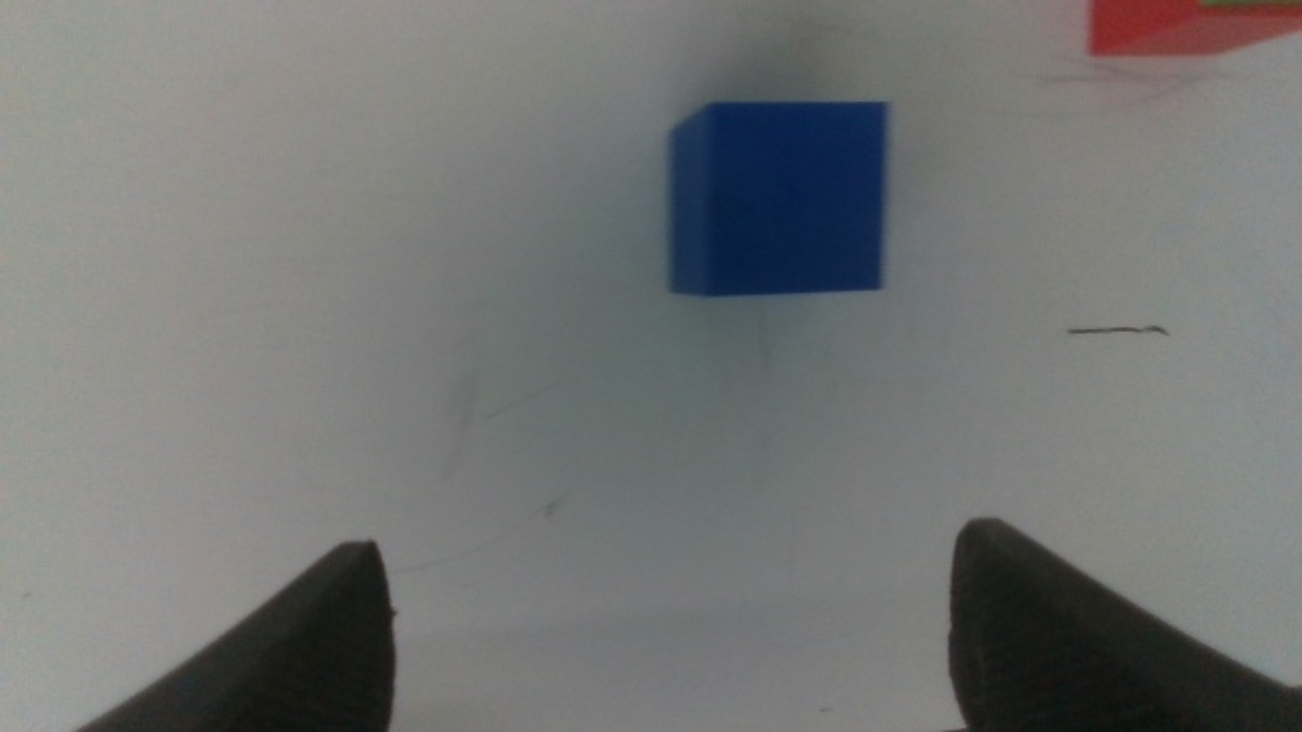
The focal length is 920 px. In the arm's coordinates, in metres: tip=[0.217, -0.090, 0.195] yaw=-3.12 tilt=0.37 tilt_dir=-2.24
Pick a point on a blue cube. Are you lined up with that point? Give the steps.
Blue cube: pixel (784, 198)
Spot straight below the gripper: (532, 425)
Offset right in the image ≈ 0.061 m
Offset up in the image ≈ 0.064 m
Image right, in the arm's axes = (cos(yaw), sin(yaw)) = (cos(-3.12), sin(-3.12)) = (-1.000, -0.022)
Image up, in the arm's axes = (-sin(yaw), cos(yaw)) = (0.022, -1.000)
Move = offset right · image right + offset up · image up = 0.061 · (-1.000, -0.022) + 0.064 · (0.022, -1.000) = (-0.060, -0.065) m
Target = tip + move = (0.217, -0.090) + (-0.060, -0.065) = (0.157, -0.155) m
Distance to move = √((-0.060)² + (-0.065)²) = 0.088 m
Lined up (within 0.02 m)? 0.088 ≥ 0.02, so no
